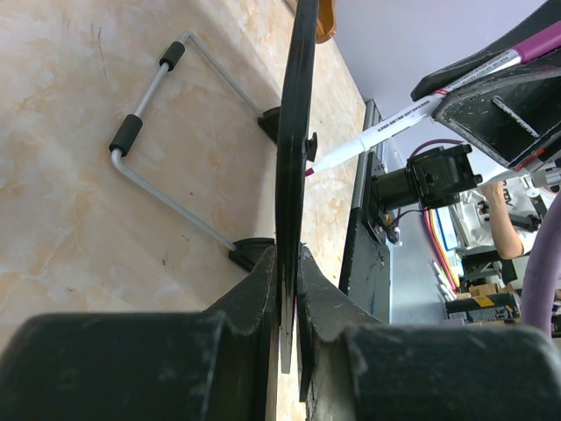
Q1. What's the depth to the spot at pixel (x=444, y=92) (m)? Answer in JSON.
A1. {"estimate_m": 0.178}

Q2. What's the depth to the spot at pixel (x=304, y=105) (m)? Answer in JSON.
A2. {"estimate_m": 0.070}

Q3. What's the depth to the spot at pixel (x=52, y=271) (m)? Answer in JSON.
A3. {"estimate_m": 0.152}

